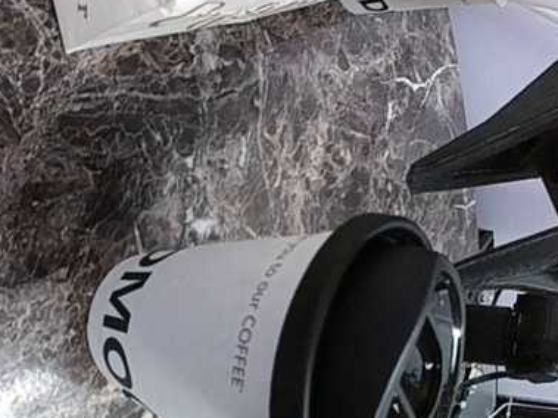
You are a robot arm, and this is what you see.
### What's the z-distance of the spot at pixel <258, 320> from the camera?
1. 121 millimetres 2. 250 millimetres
1

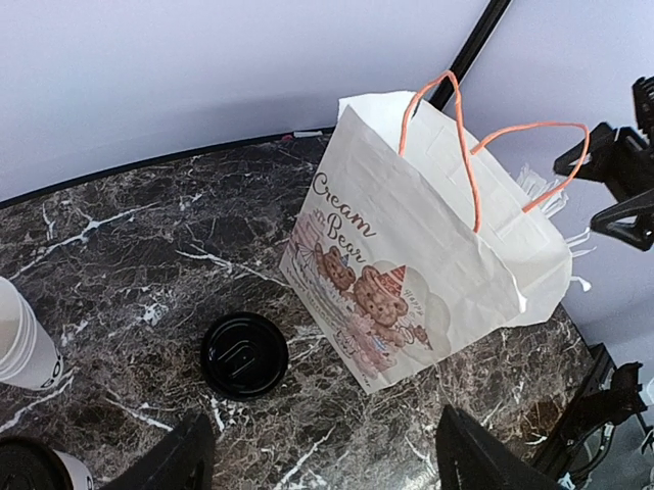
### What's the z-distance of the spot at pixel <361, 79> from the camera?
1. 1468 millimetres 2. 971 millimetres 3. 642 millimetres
3

